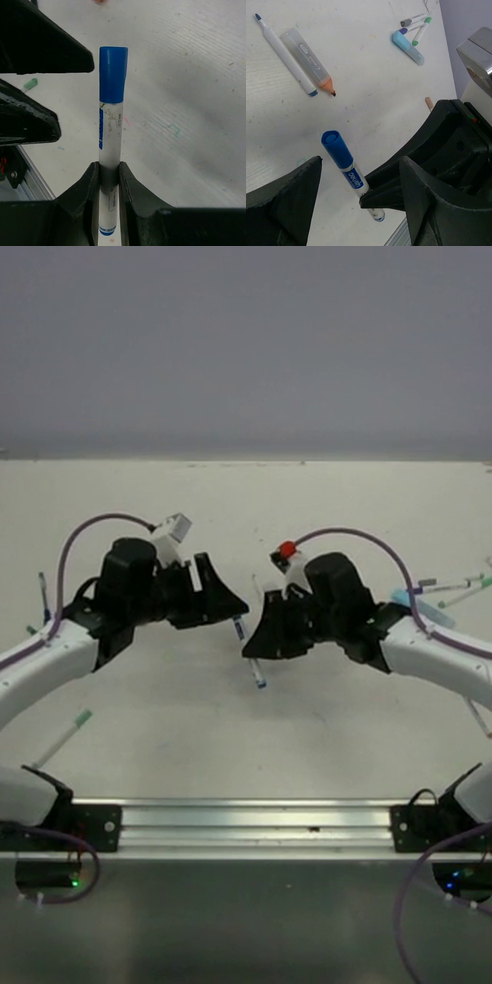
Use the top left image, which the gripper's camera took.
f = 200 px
pixel (x=91, y=62) / the pen @ (x=109, y=138) distance (mm): 51
est. distance pixel (x=212, y=153) to pixel (x=15, y=39) (mm): 192
the pen @ (x=109, y=138) depth estimate (mm): 127
d(pixel (x=217, y=194), pixel (x=205, y=46)) (mm): 145
depth reading for pixel (x=91, y=62) (mm): 131
